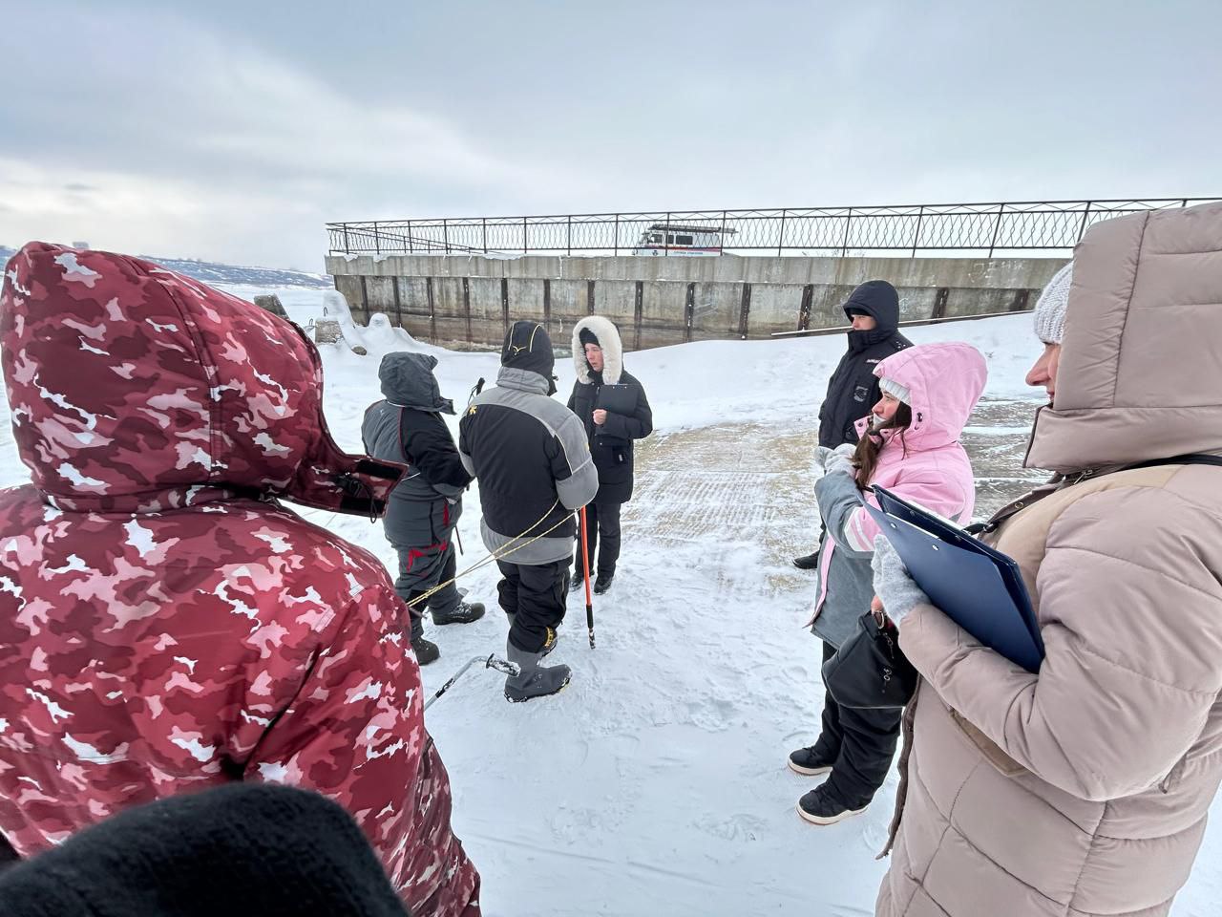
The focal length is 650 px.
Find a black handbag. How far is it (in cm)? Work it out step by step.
Position in the image: (871, 668)
Endpoints: (871, 710), (872, 611)
Apparent size = √((872 - 871)² + (710 - 611)²) = 99 px
Real size ≈ 24.6 cm
Depth = focal length × real size / apparent size = 650 × 24.6 / 99 = 161.5 cm
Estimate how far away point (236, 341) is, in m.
1.05
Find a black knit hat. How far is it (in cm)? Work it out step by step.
Position in the image: (531, 351)
Endpoints: (512, 327), (555, 393)
Apparent size = √((555 - 512)² + (393 - 327)²) = 79 px
Real size ≈ 31.3 cm
Depth = focal length × real size / apparent size = 650 × 31.3 / 79 = 257.5 cm
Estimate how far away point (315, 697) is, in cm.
104.9
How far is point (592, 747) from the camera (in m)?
2.51
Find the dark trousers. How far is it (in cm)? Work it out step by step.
Position in the image: (856, 746)
Endpoints: (834, 647), (863, 806)
Apparent size = √((863 - 834)² + (806 - 647)²) = 162 px
Real size ≈ 52.7 cm
Depth = focal length × real size / apparent size = 650 × 52.7 / 162 = 211.5 cm
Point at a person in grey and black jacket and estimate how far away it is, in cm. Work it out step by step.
Position in the image: (528, 498)
Endpoints: (520, 322), (539, 695)
Apparent size = √((539 - 520)² + (695 - 322)²) = 373 px
Real size ≈ 150.4 cm
Depth = focal length × real size / apparent size = 650 × 150.4 / 373 = 262.1 cm
